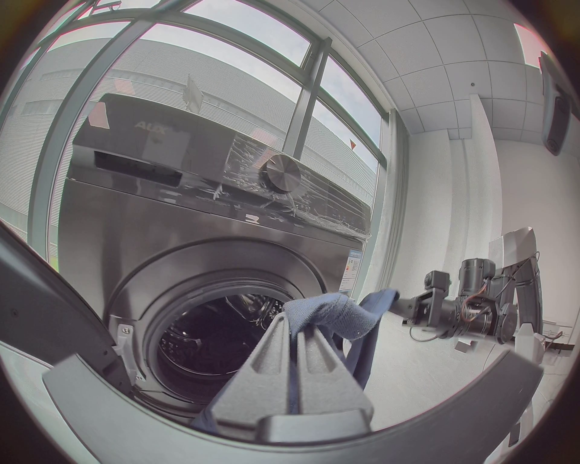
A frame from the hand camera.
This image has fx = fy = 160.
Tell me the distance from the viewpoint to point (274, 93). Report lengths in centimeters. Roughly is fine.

Approx. 98cm.

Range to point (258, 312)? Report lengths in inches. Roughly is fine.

Approx. 23in.

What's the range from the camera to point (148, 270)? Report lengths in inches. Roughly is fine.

Approx. 6in.

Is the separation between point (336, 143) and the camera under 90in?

Yes.

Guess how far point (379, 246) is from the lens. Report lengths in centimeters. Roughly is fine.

Approx. 173cm.

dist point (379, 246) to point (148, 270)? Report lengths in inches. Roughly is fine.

Approx. 80in.

